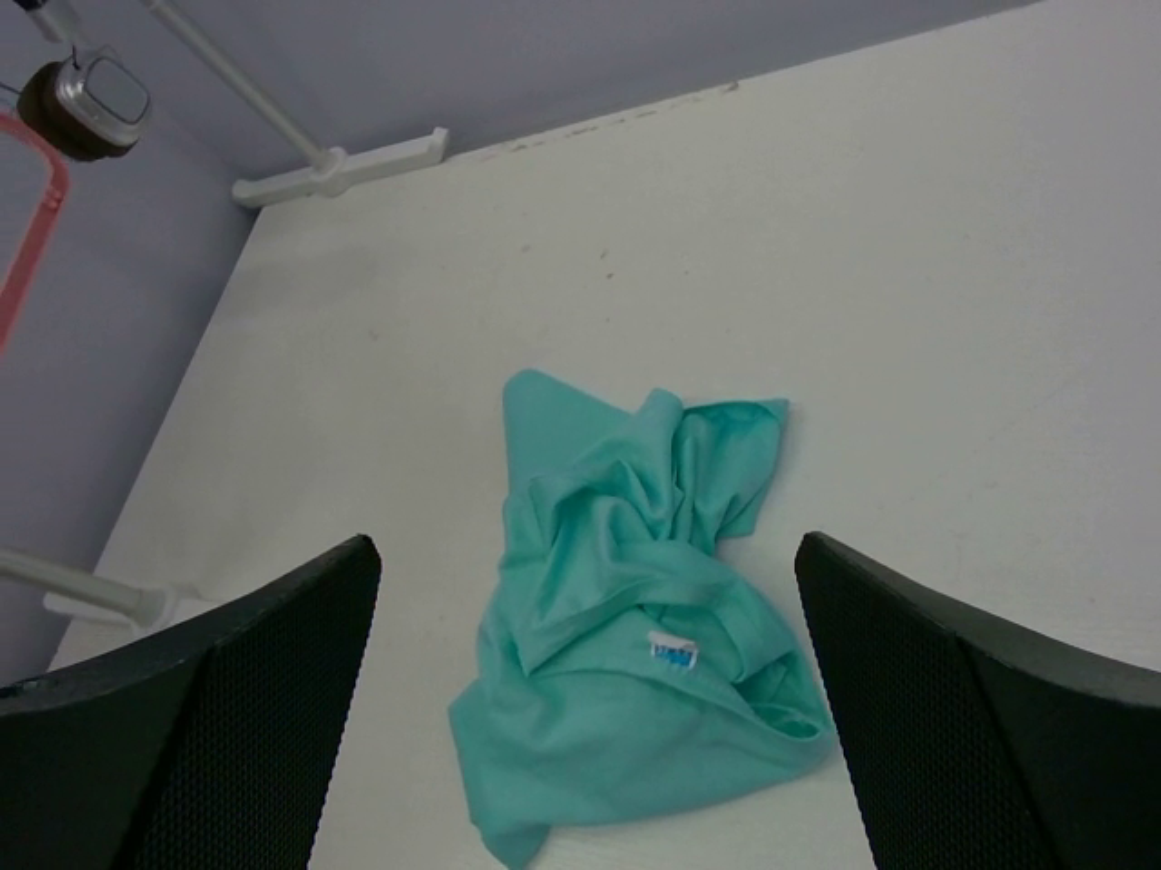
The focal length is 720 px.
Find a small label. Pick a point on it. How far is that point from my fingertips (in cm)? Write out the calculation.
Where the fingertips would meet: at (588, 532), depth ≈ 14.9 cm
Small label: at (679, 651), depth ≈ 37.4 cm
Ahead = object depth − fingertip depth = 37.4 − 14.9 = 22.5 cm
Right of the fingertips ≈ 4.6 cm
Down from the fingertips ≈ 9.0 cm
Straight-line distance = √(ahead² + right² + down²) = √(22.5² + 4.6² + 9.0²) = 24.7 cm
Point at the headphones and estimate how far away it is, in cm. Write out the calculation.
Location: (86, 104)
Edge pixels: (49, 144), (125, 69)
Size in pixels = √((125 − 49)² + (144 − 69)²) = 107 px
Real size ≈ 9.1 cm
Depth = focal length × real size ÷ size in pixels = 720 × 9.1 ÷ 107 = 61.2 cm
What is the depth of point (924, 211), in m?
0.509
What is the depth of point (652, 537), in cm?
42.6
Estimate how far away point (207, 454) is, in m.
0.769
